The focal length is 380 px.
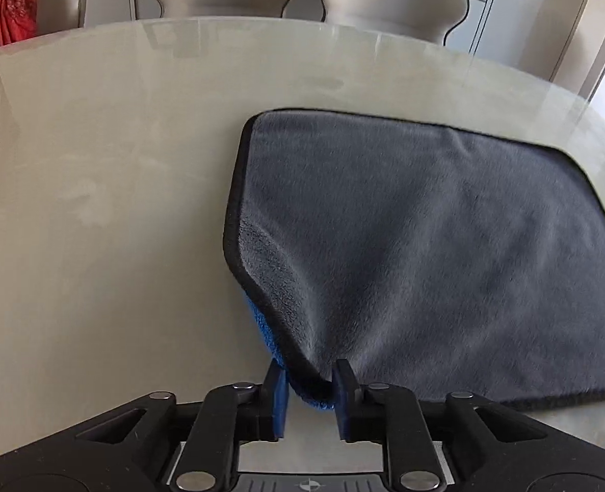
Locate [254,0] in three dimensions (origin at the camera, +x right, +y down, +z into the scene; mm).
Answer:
(-142, -728, 954)

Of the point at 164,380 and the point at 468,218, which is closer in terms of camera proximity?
the point at 164,380

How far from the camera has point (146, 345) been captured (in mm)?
194

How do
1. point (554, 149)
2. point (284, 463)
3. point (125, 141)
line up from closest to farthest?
point (284, 463)
point (125, 141)
point (554, 149)

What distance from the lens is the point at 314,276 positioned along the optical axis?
8.88 inches

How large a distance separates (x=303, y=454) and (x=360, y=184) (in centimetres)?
19.6

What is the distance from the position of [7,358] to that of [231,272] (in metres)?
0.15

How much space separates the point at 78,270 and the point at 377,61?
44.7 centimetres

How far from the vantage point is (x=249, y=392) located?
97 mm

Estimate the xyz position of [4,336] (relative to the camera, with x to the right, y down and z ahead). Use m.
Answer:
(-0.189, 0.052, 0.182)

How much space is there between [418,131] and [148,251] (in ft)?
0.88

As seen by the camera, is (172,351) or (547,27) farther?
(547,27)

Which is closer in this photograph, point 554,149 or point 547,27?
point 554,149

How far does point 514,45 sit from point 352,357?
4.955ft

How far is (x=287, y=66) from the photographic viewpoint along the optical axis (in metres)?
0.43

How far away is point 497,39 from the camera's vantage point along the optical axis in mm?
1158

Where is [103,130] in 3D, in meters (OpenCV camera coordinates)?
(-0.191, -0.115, 0.321)

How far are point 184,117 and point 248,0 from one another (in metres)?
0.86

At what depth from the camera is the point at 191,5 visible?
37.94 inches

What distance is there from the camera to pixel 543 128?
1.435 ft

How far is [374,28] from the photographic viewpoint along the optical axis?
1039mm

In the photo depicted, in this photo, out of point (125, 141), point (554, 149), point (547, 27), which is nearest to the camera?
point (125, 141)

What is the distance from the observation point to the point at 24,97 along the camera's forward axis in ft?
1.22
